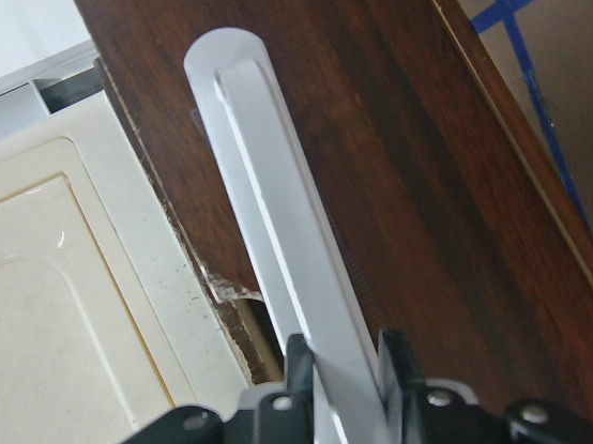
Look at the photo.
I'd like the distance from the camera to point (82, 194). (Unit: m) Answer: 0.274 m
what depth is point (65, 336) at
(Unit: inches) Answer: 10.4 in
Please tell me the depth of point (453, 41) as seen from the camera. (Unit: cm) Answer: 28.8 cm
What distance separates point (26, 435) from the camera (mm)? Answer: 257 mm
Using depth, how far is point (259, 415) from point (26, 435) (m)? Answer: 0.213 m
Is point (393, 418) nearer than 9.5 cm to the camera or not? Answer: Nope
